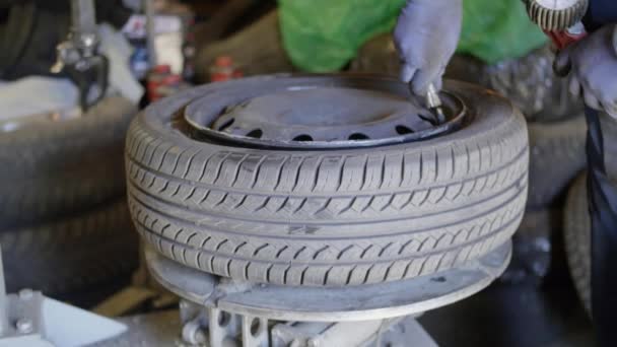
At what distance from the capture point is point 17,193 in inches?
84.9

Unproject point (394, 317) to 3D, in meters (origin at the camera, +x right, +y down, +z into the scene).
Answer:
(0.14, 0.24, 1.29)

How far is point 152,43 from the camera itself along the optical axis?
3.29m

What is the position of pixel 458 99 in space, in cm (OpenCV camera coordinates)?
(29, -14, 151)

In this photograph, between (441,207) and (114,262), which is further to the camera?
(114,262)

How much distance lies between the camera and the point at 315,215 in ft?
3.65

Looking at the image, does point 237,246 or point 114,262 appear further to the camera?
point 114,262

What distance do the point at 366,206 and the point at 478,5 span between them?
151 centimetres

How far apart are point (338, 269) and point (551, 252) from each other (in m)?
1.49

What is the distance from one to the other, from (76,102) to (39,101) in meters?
0.11

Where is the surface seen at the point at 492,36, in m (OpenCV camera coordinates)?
(0.56, -0.42, 2.38)

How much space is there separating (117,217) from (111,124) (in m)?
0.28

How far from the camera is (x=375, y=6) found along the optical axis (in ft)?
8.84

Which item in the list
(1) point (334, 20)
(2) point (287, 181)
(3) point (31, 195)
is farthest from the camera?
(1) point (334, 20)

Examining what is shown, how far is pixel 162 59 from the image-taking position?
11.4 feet

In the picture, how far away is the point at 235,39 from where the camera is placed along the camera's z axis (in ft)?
10.9

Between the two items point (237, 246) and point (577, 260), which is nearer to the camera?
point (237, 246)

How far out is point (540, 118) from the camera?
94.0 inches

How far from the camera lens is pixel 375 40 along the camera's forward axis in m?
2.68

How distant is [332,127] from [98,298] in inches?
53.9

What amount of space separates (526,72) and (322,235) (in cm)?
145

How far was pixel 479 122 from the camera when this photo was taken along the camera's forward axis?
4.33ft

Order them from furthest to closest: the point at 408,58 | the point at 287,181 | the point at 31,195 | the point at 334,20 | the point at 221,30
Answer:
the point at 221,30
the point at 334,20
the point at 31,195
the point at 408,58
the point at 287,181
